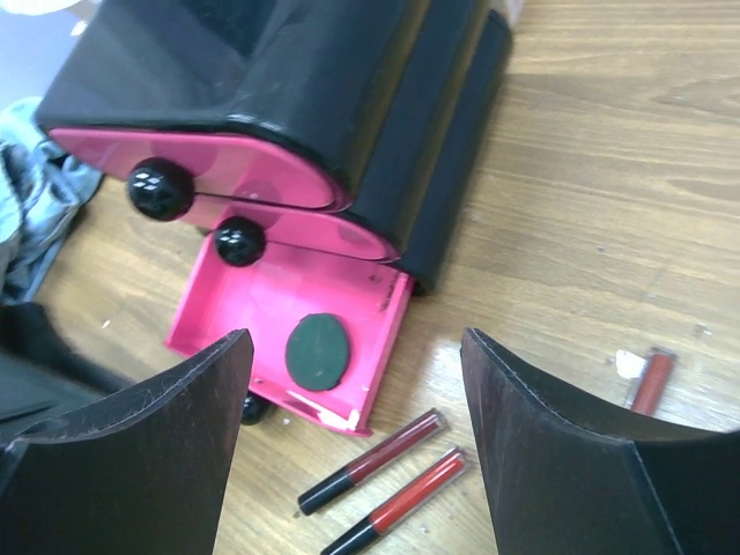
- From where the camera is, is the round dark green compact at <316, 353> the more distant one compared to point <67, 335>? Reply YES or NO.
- NO.
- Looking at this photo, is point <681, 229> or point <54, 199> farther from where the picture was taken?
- Point <54, 199>.
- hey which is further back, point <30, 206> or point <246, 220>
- Point <30, 206>.
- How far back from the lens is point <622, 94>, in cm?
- About 30.3 centimeters.
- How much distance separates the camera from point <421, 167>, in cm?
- About 23.0 centimeters.
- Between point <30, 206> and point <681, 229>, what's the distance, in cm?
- About 58.7 centimeters.
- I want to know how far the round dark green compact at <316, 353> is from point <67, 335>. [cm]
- About 30.6 centimeters.
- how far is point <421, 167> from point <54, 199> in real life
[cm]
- About 44.2 centimeters.
